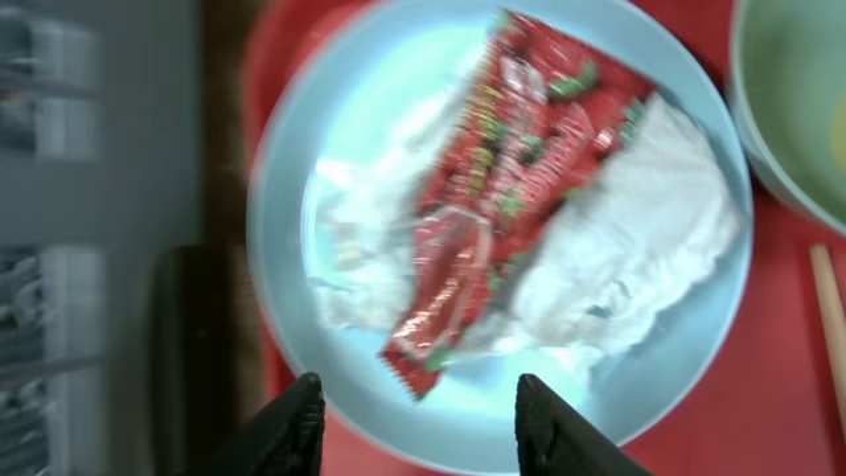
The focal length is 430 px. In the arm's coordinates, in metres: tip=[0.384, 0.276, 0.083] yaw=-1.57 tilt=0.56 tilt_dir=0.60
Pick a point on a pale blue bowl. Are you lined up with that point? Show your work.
Pale blue bowl: at (384, 65)
Spot straight below the gripper: (475, 341)
Error right in the image ≈ -0.044 m
Error up in the image ≈ 0.111 m
Image right, in the arm's axes = (cos(yaw), sin(yaw)) = (cos(-1.57), sin(-1.57)) = (0.001, -1.000)
Image up, in the arm's axes = (-sin(yaw), cos(yaw)) = (1.000, 0.001)
Move = error right × image right + error up × image up = -0.044 × (0.001, -1.000) + 0.111 × (1.000, 0.001) = (0.111, 0.044) m
New position = tip + move = (0.384, 0.276) + (0.111, 0.044) = (0.495, 0.320) m
Distance to move = √(0.111² + 0.044²) = 0.119 m
Lined up (within 0.02 m)? 0.119 ≥ 0.02, so no
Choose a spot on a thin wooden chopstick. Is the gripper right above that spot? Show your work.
Thin wooden chopstick: at (821, 259)
Spot straight below the gripper: (475, 341)
Error right in the image ≈ 0.107 m
Error up in the image ≈ 0.029 m
Image right, in the arm's axes = (cos(yaw), sin(yaw)) = (cos(-1.57), sin(-1.57)) = (0.001, -1.000)
Image up, in the arm's axes = (-sin(yaw), cos(yaw)) = (1.000, 0.001)
Move = error right × image right + error up × image up = 0.107 × (0.001, -1.000) + 0.029 × (1.000, 0.001) = (0.029, -0.107) m
New position = tip + move = (0.384, 0.276) + (0.029, -0.107) = (0.413, 0.169) m
Distance to move = √(0.029² + (-0.107)²) = 0.111 m
Lined up (within 0.02 m)? 0.111 ≥ 0.02, so no
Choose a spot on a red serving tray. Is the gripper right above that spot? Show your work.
Red serving tray: at (754, 425)
Spot straight below the gripper: (475, 341)
Error right in the image ≈ 0.090 m
Error up in the image ≈ -0.028 m
Image right, in the arm's axes = (cos(yaw), sin(yaw)) = (cos(-1.57), sin(-1.57)) = (0.001, -1.000)
Image up, in the arm's axes = (-sin(yaw), cos(yaw)) = (1.000, 0.001)
Move = error right × image right + error up × image up = 0.090 × (0.001, -1.000) + (-0.028) × (1.000, 0.001) = (-0.028, -0.090) m
New position = tip + move = (0.384, 0.276) + (-0.028, -0.090) = (0.356, 0.186) m
Distance to move = √((-0.028)² + (-0.090)²) = 0.094 m
Lined up (within 0.02 m)? 0.094 ≥ 0.02, so no
